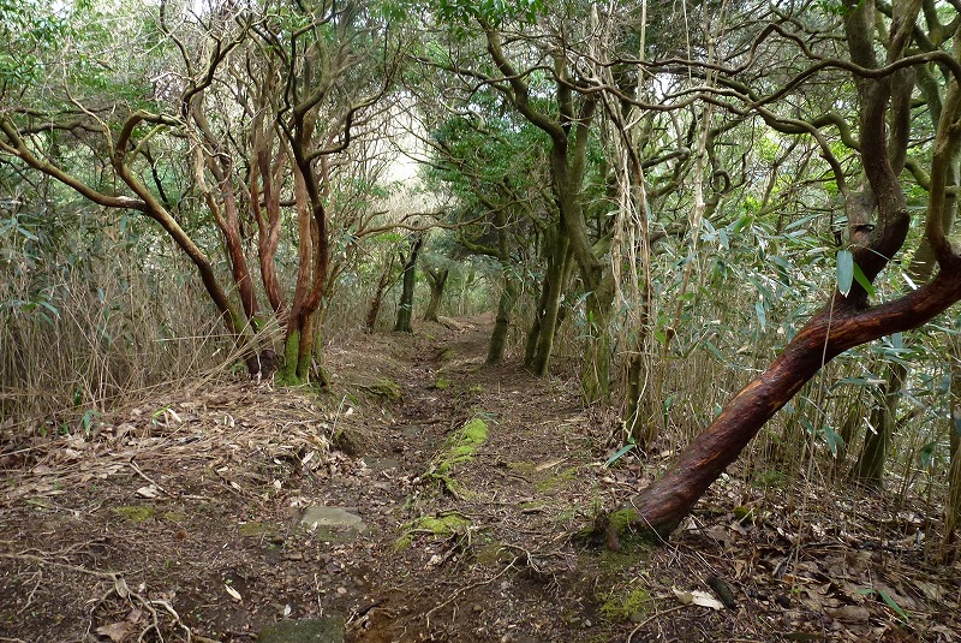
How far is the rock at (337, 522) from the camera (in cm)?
308.2
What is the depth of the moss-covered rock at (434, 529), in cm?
284.4
